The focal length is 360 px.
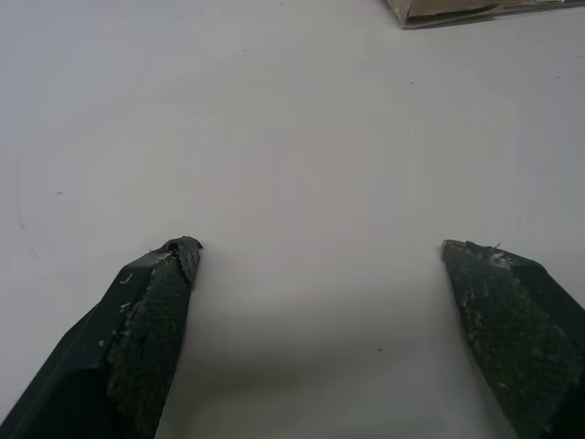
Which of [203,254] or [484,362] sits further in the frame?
[203,254]

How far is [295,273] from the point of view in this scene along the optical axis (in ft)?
0.34

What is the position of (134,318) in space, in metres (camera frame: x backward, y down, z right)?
(-0.066, 0.017, -0.028)

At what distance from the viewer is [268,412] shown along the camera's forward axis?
84 millimetres

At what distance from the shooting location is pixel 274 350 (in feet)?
0.30

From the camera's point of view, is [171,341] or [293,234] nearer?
[171,341]

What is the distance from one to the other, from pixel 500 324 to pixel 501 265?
0.039 feet

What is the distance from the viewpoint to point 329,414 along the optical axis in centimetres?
8.4

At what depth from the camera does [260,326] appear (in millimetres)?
95

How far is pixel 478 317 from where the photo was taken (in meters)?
0.08

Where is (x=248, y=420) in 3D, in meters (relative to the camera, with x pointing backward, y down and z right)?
(-0.083, 0.045, -0.010)

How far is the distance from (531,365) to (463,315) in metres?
0.02

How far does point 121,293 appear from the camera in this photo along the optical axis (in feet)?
0.23

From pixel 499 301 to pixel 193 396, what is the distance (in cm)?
7.1

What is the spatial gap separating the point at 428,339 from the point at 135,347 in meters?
0.07

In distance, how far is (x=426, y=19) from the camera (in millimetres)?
185

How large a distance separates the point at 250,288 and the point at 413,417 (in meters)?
0.05

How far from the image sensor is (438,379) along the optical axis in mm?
88

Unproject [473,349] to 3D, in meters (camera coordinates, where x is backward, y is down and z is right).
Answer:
(-0.084, 0.030, 0.042)

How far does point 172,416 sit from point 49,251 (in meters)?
0.06

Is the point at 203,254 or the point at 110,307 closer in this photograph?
the point at 110,307
